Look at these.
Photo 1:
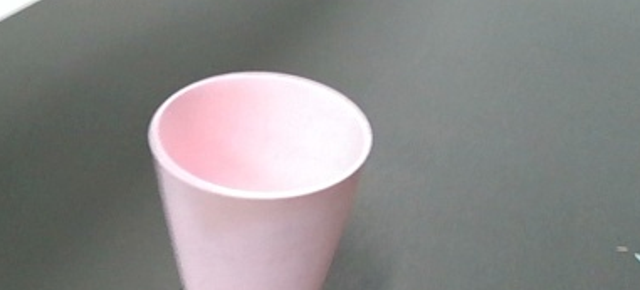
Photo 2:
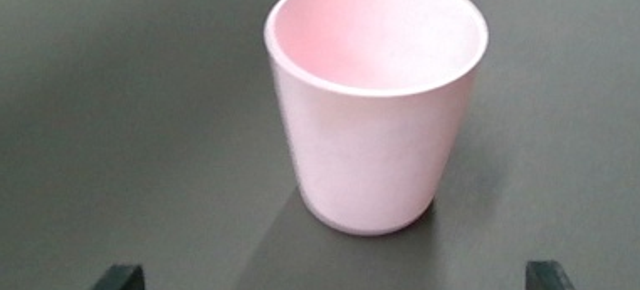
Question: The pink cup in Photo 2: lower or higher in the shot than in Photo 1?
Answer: higher

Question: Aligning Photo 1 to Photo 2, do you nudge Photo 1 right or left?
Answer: right

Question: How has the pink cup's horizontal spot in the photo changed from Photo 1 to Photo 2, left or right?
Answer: right

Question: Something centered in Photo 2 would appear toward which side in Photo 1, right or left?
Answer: left

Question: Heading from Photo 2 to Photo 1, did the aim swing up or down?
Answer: up

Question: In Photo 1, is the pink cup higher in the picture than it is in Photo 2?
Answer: no

